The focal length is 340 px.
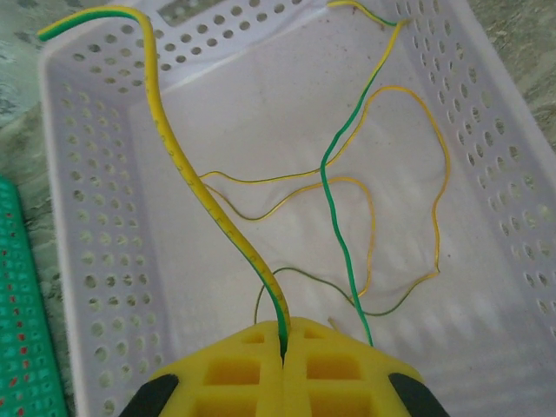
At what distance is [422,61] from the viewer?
0.222 metres

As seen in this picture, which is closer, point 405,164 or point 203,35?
point 405,164

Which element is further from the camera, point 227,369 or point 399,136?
point 399,136

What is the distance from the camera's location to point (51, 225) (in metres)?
0.319

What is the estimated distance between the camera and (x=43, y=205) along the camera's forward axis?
32.7 centimetres

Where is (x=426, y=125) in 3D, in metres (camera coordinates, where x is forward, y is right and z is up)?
(0.231, 0.101, 0.057)

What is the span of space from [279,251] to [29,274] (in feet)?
0.764

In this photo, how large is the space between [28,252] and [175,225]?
0.157m

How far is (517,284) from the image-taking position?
0.646ft

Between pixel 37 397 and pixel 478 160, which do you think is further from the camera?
pixel 37 397

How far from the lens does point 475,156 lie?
0.195 meters

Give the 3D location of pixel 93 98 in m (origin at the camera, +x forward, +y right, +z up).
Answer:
(0.271, -0.150, 0.089)

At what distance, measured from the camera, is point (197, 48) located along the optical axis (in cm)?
27.5

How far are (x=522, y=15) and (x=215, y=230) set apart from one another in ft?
0.862

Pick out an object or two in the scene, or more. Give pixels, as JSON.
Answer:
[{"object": "yellow-striped cable", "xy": [178, 156]}]

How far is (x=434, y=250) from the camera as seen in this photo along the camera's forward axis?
214mm

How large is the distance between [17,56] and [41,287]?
211mm

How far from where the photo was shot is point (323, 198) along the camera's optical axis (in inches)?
9.53
